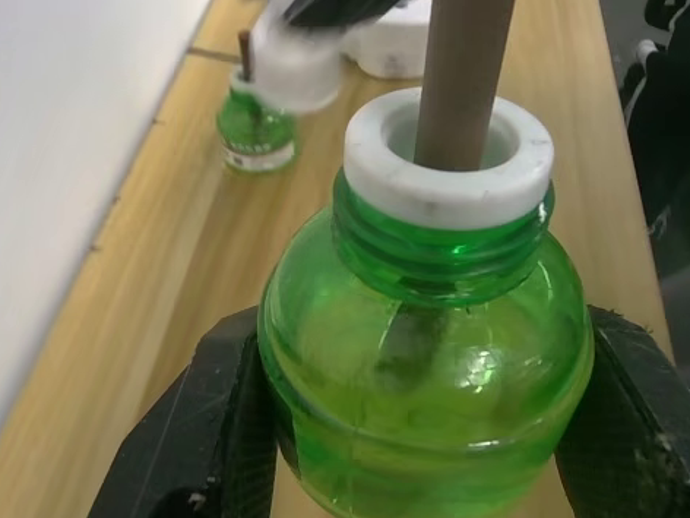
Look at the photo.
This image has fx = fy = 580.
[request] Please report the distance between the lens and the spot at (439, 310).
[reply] ~6.5 cm
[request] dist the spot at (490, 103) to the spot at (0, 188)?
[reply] ~22.5 cm
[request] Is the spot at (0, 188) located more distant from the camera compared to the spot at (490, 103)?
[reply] yes
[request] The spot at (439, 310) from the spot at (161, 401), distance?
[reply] ~3.4 cm
